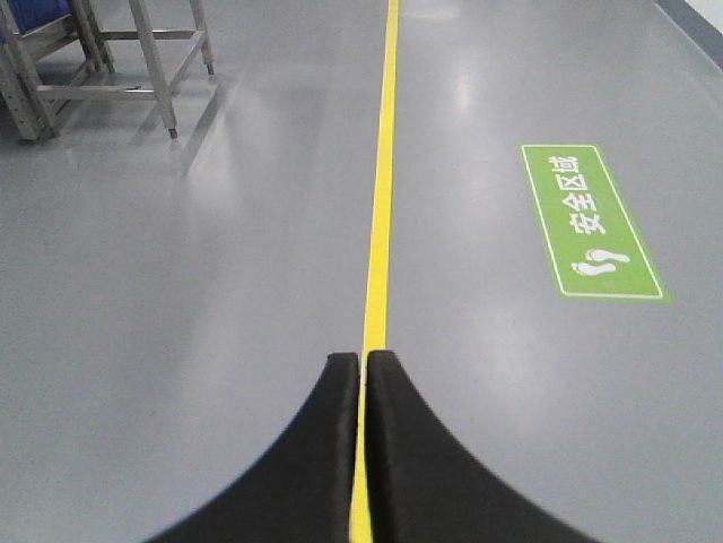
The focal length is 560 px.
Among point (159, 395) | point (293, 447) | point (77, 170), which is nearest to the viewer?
point (293, 447)

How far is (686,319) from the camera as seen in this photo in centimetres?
142.9

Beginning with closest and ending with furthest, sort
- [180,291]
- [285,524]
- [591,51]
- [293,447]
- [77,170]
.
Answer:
[285,524] → [293,447] → [180,291] → [77,170] → [591,51]

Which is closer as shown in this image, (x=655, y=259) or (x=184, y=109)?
(x=655, y=259)

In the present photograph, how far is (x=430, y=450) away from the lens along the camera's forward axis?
80mm

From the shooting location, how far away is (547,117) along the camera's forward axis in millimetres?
2210

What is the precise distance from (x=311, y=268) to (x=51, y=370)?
68.6 centimetres

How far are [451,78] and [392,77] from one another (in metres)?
0.26

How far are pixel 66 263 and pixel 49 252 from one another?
83 millimetres

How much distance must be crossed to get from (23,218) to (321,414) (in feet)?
6.60

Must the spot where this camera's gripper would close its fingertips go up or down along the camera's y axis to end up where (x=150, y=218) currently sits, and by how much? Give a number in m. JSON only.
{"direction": "up", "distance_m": 0.138}

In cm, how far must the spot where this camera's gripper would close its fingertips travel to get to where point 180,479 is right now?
116.0

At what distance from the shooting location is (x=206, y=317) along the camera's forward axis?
1459 millimetres

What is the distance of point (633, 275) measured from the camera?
5.083 ft

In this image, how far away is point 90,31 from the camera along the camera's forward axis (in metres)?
2.47

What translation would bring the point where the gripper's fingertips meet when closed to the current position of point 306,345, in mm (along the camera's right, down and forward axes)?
(-135, 199, 1262)

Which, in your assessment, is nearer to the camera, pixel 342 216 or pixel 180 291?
pixel 180 291

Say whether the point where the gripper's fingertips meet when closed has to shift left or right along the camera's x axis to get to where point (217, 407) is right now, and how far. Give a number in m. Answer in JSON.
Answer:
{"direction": "left", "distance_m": 0.322}

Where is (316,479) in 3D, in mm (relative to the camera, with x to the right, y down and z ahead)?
(-6, 29, 71)

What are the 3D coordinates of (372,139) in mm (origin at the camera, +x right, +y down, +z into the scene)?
(41, -428, 2110)

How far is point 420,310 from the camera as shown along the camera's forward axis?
1.46 metres

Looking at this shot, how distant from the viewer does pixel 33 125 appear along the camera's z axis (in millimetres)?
2119

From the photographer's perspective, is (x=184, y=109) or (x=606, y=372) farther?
(x=184, y=109)

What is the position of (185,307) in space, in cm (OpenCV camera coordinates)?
(-46.5, 14.4, 148.8)

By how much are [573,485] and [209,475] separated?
2.381 ft

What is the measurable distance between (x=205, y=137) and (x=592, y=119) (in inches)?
58.93

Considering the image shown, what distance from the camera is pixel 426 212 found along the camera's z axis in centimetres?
177.2
